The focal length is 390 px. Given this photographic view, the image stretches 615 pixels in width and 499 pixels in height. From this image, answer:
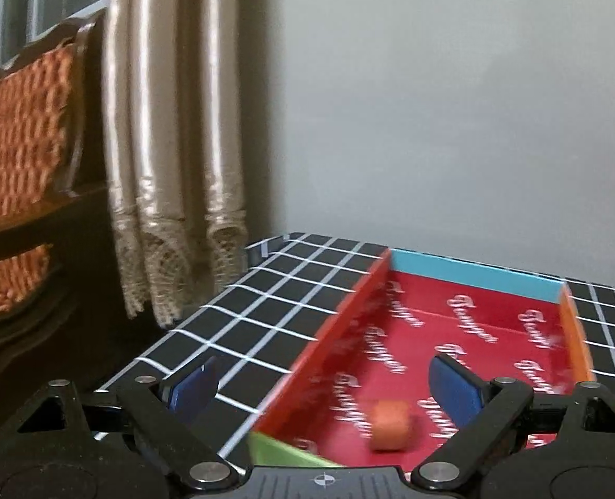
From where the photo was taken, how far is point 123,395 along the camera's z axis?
8.5 cm

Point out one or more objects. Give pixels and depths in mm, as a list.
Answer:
- red box (472, 328): 329 mm

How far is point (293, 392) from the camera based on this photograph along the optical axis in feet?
0.655

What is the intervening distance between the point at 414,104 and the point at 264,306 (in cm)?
33.0

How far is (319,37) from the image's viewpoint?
0.506 metres

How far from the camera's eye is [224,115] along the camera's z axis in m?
0.522

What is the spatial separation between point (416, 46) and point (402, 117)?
10.2 centimetres

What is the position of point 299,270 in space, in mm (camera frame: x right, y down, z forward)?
(-9, 25, 446)

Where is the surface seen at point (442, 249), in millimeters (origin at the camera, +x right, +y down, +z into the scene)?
(189, -1, 528)

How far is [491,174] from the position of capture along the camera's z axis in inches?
18.27

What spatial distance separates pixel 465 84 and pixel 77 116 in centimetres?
61.1

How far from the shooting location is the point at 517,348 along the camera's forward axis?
0.297 meters

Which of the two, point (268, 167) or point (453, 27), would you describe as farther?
point (268, 167)

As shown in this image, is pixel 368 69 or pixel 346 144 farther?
pixel 346 144

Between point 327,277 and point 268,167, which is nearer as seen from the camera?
point 327,277

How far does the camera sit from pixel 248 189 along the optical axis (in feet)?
2.125

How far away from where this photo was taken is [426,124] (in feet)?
1.589

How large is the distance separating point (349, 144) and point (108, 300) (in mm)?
487
